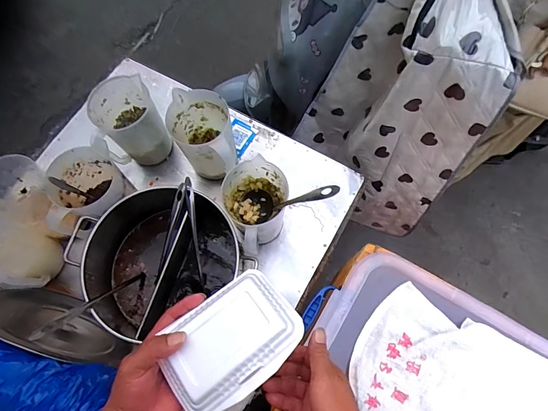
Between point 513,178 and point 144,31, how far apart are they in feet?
6.669

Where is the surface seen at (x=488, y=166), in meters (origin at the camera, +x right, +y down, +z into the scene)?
(0.996, -0.179, 1.605)

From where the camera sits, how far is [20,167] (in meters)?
0.761

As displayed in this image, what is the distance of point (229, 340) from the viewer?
39.3 cm

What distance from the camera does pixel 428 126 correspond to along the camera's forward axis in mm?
823

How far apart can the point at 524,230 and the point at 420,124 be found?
1.089 meters

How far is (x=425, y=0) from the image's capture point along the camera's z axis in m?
0.677

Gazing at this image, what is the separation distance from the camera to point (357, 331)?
24.89 inches

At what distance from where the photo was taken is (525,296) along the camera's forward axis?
1441 millimetres

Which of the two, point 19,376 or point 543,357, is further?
point 543,357

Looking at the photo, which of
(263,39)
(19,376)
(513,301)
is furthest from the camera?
(263,39)

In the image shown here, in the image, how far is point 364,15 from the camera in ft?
2.666

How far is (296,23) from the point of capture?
99.8cm

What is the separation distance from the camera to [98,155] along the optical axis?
2.433ft

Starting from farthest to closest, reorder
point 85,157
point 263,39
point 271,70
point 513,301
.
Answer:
point 263,39, point 513,301, point 271,70, point 85,157

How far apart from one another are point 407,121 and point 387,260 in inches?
14.61

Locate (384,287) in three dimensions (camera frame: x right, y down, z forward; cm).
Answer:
(20.9, 15.5, 65.5)

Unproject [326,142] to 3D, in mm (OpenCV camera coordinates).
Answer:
(184, -222, 1225)

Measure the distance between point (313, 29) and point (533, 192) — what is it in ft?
4.489

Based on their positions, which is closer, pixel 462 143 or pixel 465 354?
pixel 465 354

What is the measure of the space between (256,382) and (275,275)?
44.1 cm

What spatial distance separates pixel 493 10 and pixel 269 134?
54.0cm

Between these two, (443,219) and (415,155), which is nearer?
(415,155)
